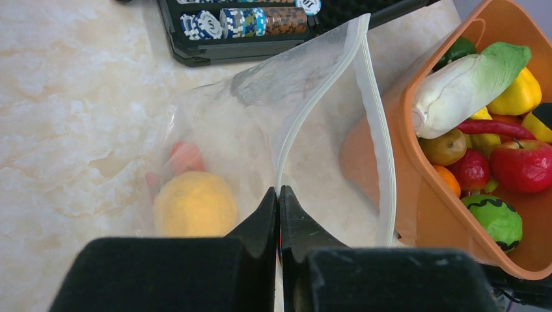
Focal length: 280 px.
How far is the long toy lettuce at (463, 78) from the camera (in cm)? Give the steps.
Actual span ~ 6.9 cm
Edges: (452, 62), (483, 106)
Apparent span = sqrt((483 - 452)**2 + (106 - 62)**2) = 54 px
Distance from the camera = focal length * actual span / apparent span = 280 * 6.9 / 54 = 35.8 cm
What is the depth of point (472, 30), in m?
0.47
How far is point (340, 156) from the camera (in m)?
0.45
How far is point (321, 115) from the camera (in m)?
0.46
